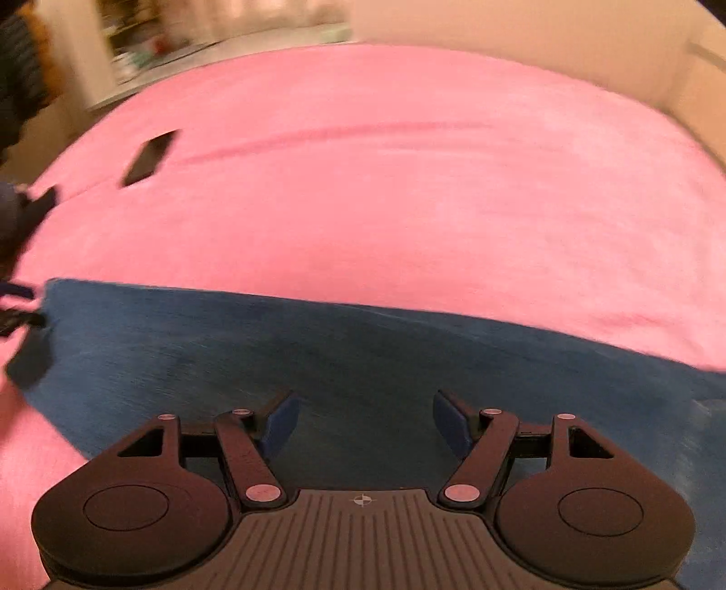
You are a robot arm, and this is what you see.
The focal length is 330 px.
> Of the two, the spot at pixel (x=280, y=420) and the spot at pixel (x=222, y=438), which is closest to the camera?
The spot at pixel (x=222, y=438), by the look of it.
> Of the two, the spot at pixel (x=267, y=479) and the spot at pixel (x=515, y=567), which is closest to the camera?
The spot at pixel (x=515, y=567), by the look of it.
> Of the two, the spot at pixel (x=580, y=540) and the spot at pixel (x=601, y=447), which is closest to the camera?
The spot at pixel (x=580, y=540), by the look of it.
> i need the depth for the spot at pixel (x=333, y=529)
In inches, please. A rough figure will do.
Around 2 in.
